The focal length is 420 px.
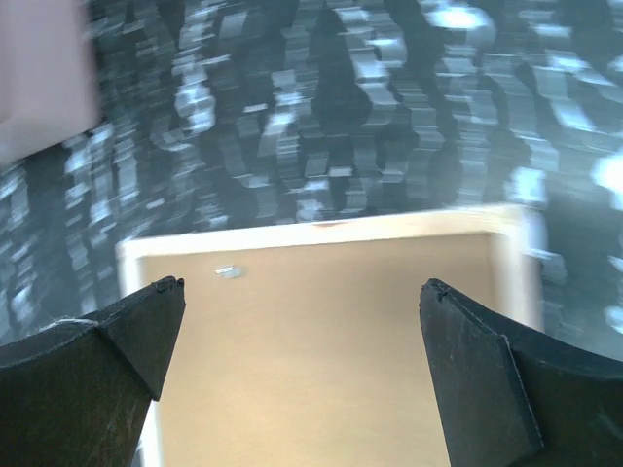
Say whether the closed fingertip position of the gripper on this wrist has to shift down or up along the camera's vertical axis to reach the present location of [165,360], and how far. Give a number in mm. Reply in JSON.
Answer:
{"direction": "down", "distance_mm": 21}

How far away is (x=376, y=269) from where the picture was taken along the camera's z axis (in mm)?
290

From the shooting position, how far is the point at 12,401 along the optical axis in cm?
6.6

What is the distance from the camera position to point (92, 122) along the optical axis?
1.379 ft

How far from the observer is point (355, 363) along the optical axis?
303 millimetres

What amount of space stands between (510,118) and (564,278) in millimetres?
99

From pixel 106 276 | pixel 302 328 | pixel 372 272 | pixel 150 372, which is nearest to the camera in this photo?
pixel 150 372

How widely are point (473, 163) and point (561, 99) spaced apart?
0.189 ft

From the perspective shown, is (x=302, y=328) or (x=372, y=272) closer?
(x=372, y=272)

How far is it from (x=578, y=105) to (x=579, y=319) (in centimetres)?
12.1

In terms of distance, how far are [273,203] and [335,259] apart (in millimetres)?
68

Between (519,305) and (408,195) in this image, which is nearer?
(519,305)

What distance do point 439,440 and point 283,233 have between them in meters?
0.180

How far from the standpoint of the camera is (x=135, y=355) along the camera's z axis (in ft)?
0.361

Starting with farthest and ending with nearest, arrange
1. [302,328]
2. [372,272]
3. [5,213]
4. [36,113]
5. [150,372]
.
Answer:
[5,213] > [36,113] > [302,328] > [372,272] > [150,372]

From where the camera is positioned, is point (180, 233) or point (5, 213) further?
point (5, 213)

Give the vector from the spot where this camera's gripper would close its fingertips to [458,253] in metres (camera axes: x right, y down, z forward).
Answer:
(0.098, -0.007, 0.115)

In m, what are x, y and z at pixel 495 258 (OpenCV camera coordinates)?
(0.112, 0.015, 0.254)

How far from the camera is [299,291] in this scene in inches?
12.62

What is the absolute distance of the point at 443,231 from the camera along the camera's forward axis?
267mm

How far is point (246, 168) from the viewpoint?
34.0cm

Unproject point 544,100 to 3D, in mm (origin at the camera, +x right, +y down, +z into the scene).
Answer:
(134, -76, 239)

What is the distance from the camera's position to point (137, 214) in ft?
1.319

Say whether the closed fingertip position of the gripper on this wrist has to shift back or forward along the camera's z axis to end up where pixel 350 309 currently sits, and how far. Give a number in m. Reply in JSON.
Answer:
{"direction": "forward", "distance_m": 0.153}

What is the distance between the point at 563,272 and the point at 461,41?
0.499 feet

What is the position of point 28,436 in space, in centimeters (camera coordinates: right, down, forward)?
(-4.7, 3.4, 7.0)

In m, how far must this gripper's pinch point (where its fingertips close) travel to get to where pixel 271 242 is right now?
0.180
